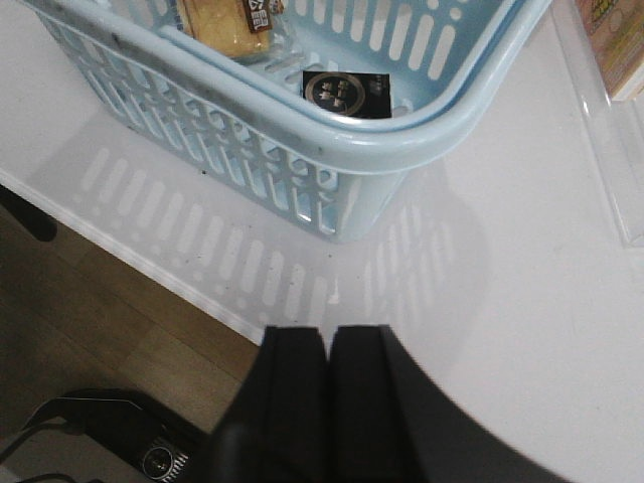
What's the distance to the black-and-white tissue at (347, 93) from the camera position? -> About 406 mm from the camera.
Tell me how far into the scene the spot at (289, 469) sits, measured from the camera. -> 69 mm, roughly.
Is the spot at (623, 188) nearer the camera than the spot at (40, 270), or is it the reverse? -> Pretty sure it's the spot at (623, 188).
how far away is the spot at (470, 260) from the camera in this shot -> Depth: 384 mm.
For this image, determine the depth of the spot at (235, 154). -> Close to 323 mm.
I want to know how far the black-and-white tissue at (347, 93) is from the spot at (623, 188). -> Roughly 242 mm.
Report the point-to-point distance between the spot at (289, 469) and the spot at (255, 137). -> Roughly 228 mm in a straight line.
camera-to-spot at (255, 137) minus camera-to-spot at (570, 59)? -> Just about -196 mm.
